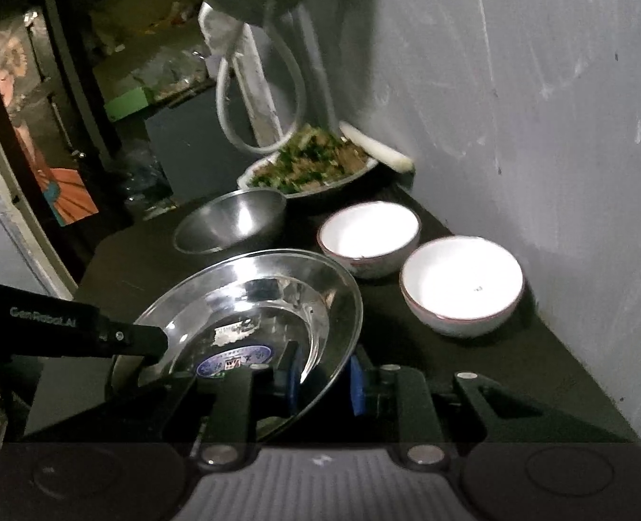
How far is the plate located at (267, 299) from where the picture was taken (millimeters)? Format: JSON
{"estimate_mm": 205}
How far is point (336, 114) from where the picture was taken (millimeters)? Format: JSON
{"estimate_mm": 599}
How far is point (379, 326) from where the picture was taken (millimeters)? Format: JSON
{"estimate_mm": 255}
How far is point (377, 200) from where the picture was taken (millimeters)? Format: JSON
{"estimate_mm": 409}
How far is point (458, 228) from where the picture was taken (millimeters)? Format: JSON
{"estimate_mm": 317}
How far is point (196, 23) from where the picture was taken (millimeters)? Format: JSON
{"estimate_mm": 1547}
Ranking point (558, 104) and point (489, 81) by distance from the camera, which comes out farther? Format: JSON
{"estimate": "point (489, 81)"}
